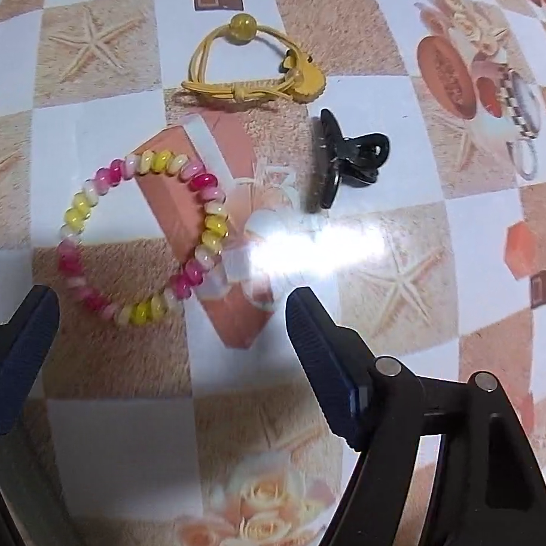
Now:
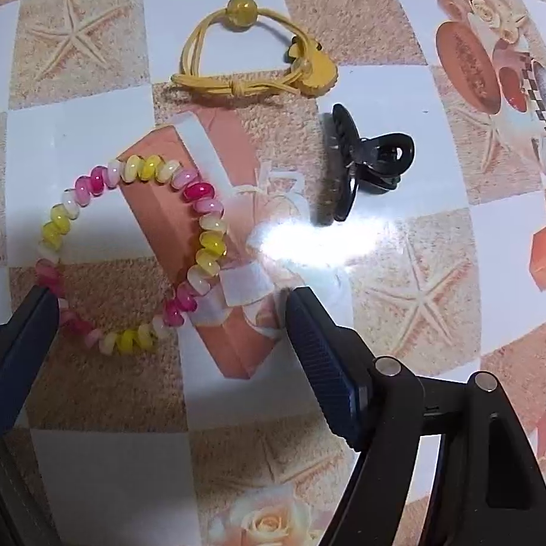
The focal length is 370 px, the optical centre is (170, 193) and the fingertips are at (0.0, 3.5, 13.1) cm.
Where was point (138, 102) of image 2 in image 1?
[151, 104]
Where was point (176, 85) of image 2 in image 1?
[185, 90]
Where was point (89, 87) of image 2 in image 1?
[107, 90]
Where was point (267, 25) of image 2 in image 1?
[264, 39]
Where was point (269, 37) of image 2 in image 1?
[266, 50]
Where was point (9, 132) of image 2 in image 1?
[33, 128]
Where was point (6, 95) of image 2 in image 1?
[31, 95]
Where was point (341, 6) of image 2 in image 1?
[331, 22]
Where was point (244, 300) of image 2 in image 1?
[242, 276]
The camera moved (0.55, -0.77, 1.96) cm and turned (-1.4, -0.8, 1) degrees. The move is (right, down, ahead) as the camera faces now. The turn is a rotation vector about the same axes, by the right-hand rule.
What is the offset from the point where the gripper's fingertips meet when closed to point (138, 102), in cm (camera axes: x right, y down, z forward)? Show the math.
In image 1: (151, 104)
Lens distortion: small
Without the rotation = (151, 104) rotated by (1.4, 0.8, -1) degrees = (154, 95)
Disparity in x = 154 - 138 = 16 px
Pixels from centre = 154 - 170 = -16 px
Depth = (focal length * move right - pixels from centre * move ahead) / disparity = (370 * 0.55 - (-16) * 1.96) / 16 = (203.5 - (-31.36)) / 16 = 234.86 / 16 = 14.7 cm
Right of the camera = (x - centre x) * depth / focal length = (138 - 170) * 14.7 / 370 = -1.3 cm
Down from the camera = (y - centre y) * depth / focal length = (102 - 193) * 14.7 / 370 = -3.6 cm
Offset = (right, down, depth) - fingertips = (-1.3, -3.6, 14.7) - (0.0, 3.5, 13.1) = (-1.3, -7.1, 1.6) cm
Between the fingers? no
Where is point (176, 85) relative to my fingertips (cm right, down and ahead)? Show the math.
In image 1: (185, 90)
Lens distortion: small
Without the rotation = (185, 90) rotated by (1.4, 0.8, -1) degrees = (188, 80)
Disparity in x = 188 - 176 = 12 px
Pixels from centre = 188 - 170 = 18 px
Depth = (focal length * move right - pixels from centre * move ahead) / disparity = (370 * 0.55 - 18 * 1.96) / 12 = (203.5 - 35.28) / 12 = 168.22 / 12 = 14.0 cm
Right of the camera = (x - centre x) * depth / focal length = (176 - 170) * 14.0 / 370 = 0.2 cm
Down from the camera = (y - centre y) * depth / focal length = (85 - 193) * 14.0 / 370 = -4.1 cm
Offset = (right, down, depth) - fingertips = (0.2, -4.1, 14.0) - (0.0, 3.5, 13.1) = (0.2, -7.6, 0.9) cm
Between the fingers? no
